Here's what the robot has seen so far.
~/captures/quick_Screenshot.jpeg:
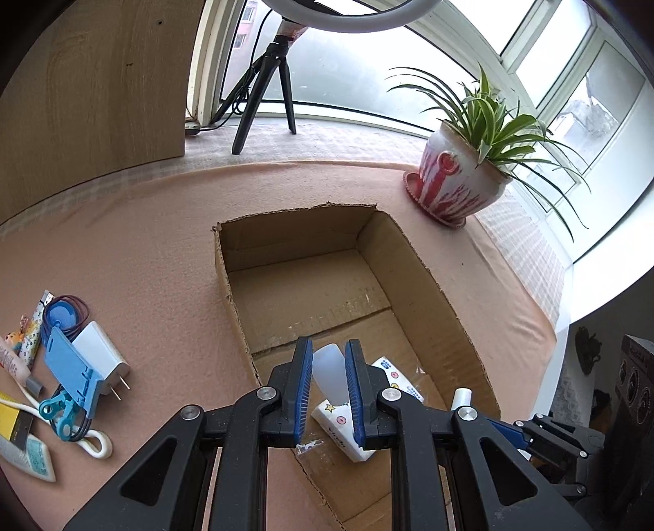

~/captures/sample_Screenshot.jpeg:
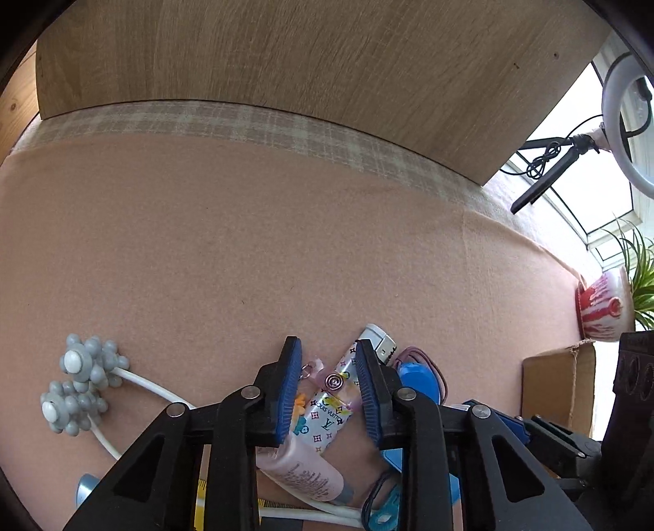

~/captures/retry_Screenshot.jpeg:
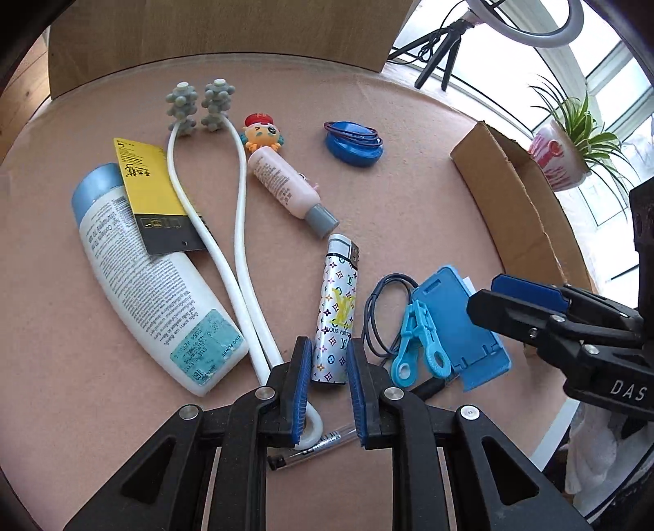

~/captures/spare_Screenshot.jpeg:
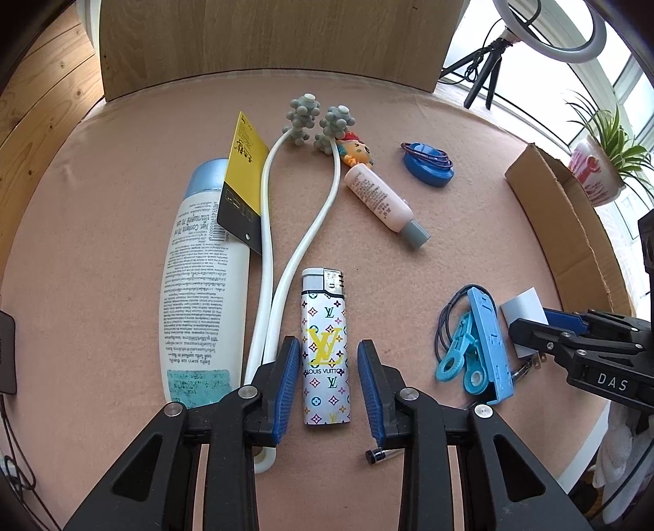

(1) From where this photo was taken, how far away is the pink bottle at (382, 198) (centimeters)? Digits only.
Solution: 15.7
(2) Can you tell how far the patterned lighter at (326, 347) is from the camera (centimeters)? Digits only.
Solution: 11.9
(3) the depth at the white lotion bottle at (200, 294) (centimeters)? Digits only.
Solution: 10.2
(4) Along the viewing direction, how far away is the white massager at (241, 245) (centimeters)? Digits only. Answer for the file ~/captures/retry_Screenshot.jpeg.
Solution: 13.0
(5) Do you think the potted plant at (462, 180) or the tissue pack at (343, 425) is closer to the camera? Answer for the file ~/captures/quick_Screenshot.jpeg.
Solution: tissue pack
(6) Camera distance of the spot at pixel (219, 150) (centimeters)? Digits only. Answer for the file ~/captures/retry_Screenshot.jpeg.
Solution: 15.5
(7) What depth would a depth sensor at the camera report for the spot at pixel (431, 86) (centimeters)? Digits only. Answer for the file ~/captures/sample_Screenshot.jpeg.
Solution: 15.7
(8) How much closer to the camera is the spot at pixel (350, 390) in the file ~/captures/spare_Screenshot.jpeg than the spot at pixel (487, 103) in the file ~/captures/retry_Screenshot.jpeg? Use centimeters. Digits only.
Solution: 39.8
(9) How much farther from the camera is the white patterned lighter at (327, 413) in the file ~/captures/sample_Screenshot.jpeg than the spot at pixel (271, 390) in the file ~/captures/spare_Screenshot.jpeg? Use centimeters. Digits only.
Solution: 3.0
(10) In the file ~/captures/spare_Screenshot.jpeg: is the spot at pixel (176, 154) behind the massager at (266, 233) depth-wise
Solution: yes
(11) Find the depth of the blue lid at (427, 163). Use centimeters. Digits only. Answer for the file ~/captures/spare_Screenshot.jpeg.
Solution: 19.1
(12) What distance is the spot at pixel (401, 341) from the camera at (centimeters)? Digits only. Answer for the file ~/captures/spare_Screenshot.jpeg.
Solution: 13.9
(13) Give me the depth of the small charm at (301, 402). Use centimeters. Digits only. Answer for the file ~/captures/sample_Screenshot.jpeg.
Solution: 11.1
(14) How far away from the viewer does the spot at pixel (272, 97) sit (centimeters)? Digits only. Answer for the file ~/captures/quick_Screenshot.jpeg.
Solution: 41.3
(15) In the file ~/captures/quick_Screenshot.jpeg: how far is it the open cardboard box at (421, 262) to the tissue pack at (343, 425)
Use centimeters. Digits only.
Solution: 15.7
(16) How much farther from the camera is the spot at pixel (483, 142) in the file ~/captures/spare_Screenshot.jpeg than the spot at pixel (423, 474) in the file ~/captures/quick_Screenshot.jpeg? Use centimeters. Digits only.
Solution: 23.5
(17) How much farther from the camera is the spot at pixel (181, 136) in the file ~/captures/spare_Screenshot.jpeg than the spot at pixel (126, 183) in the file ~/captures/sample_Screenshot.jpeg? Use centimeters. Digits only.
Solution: 6.0
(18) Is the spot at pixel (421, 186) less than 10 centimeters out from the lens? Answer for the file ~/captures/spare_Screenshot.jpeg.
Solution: no
